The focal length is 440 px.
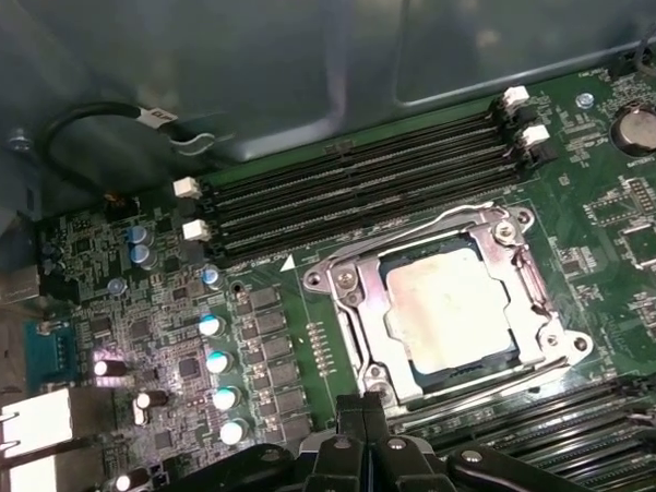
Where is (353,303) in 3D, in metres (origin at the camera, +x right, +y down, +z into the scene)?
(0.010, 0.023, 0.176)

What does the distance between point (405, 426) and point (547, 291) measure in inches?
3.13

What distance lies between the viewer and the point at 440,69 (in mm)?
181

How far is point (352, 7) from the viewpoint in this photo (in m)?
0.139

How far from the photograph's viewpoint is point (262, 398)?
0.554 ft

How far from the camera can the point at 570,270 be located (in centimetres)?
17.9

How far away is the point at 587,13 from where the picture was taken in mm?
173

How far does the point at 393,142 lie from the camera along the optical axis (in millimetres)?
197

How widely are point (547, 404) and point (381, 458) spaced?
3.52 inches

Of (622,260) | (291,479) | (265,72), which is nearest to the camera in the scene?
(291,479)

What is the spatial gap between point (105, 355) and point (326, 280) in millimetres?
96

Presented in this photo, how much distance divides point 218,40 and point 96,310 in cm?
12.1

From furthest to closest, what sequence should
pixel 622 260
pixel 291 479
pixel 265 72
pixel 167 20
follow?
pixel 622 260 → pixel 265 72 → pixel 167 20 → pixel 291 479

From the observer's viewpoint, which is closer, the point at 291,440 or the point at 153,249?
the point at 291,440

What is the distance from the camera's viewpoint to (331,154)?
197 millimetres

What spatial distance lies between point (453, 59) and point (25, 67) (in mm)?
151

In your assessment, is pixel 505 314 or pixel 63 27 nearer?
pixel 63 27

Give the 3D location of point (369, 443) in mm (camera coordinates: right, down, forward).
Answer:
(11, 55, 119)

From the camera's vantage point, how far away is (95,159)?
0.168 metres

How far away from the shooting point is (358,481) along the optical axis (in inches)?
3.63

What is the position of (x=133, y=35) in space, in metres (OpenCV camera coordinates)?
(-0.058, -0.063, 0.128)

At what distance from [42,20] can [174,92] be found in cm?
4.5

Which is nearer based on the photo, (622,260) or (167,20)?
(167,20)
